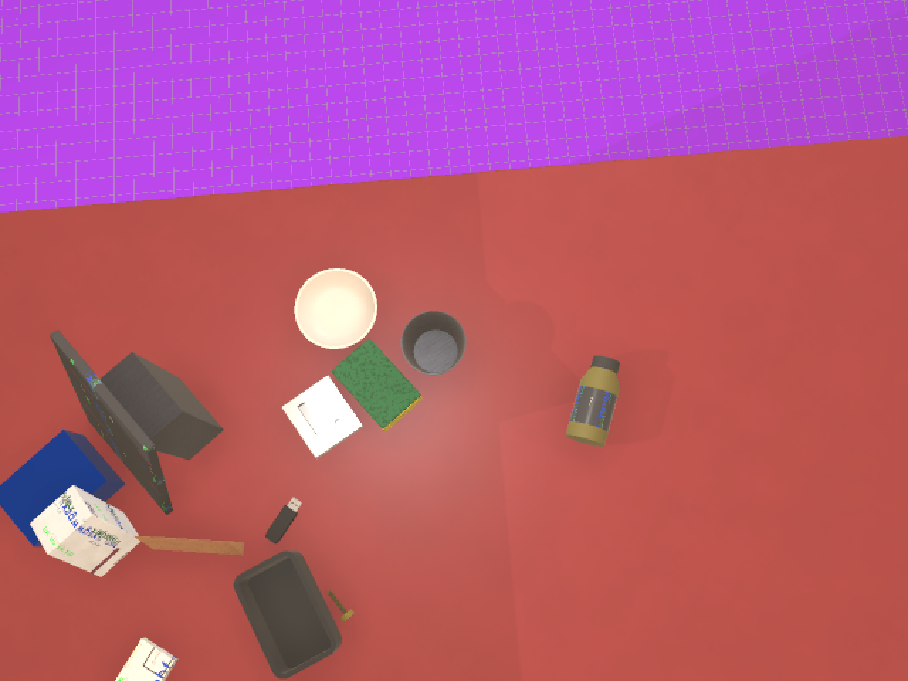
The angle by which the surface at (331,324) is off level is 1°.
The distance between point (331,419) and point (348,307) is 13 centimetres.
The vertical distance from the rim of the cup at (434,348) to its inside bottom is 5 centimetres.
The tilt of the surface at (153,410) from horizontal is 0°.
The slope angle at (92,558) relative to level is 68°.
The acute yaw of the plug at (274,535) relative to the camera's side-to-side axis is 57°.
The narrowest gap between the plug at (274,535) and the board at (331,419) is 5 centimetres.
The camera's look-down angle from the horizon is 78°.
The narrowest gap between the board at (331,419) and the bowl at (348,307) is 3 centimetres.
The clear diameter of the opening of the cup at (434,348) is 7 centimetres.
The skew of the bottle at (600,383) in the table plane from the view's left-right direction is 73°.
